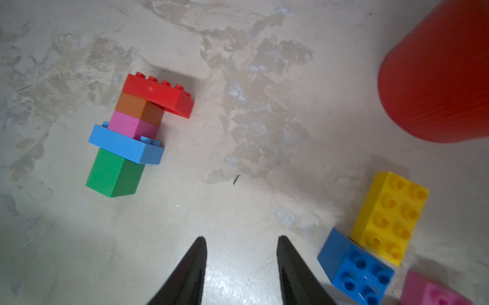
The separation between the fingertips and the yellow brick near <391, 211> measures 131mm.
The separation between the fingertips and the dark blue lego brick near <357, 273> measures 92mm.
